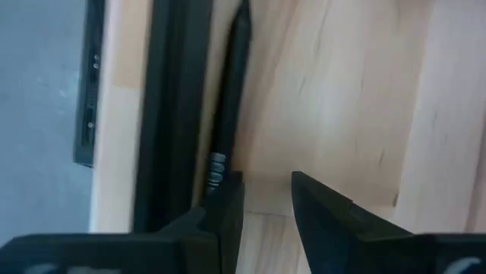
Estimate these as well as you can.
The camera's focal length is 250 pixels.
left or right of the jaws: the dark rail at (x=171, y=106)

Left.

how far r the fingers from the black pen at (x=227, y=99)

Approximately 41 mm.

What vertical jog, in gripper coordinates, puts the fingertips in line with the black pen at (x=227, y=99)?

36 mm up.

